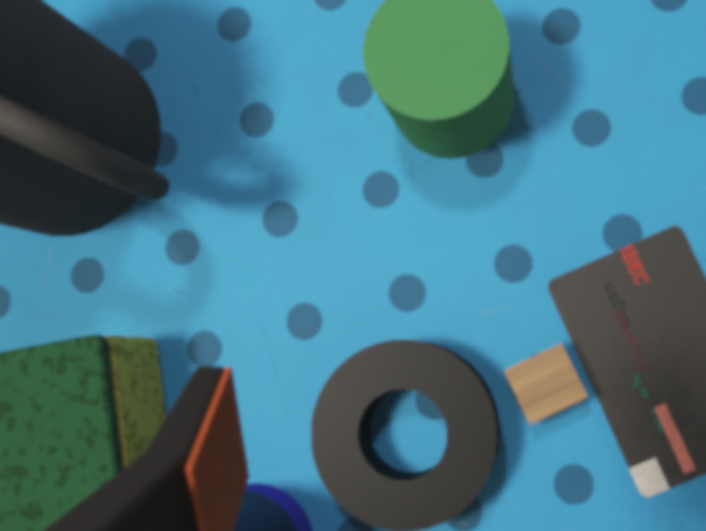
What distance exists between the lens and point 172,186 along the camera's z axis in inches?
12.44

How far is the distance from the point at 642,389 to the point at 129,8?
0.852 ft

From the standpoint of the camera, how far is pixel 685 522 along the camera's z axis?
25.1cm

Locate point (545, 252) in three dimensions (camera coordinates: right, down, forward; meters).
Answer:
(0.073, -0.005, 0.274)

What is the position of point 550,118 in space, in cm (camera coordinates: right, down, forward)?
(7.6, -5.7, 28.0)

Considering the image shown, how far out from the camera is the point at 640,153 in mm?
270

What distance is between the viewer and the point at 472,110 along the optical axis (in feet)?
0.790

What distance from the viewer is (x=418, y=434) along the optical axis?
0.278m

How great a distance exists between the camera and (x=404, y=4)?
0.816ft

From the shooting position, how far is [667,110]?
269mm

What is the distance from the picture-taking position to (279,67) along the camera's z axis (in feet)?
1.018
